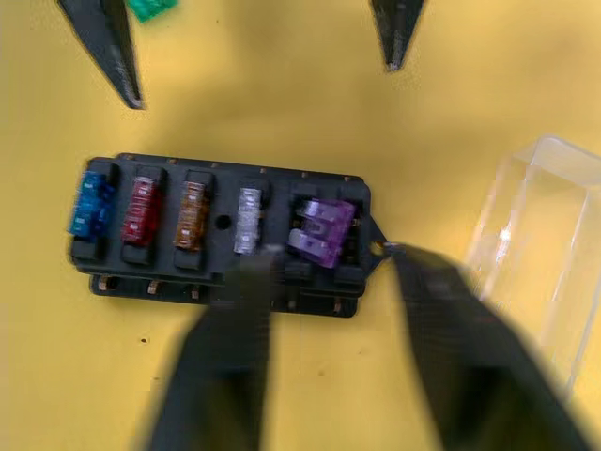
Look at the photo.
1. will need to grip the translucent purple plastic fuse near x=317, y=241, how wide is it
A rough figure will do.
13 mm.
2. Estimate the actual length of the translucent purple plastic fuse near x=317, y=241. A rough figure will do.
19 mm.
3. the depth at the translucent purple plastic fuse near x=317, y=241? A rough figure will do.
107 mm.
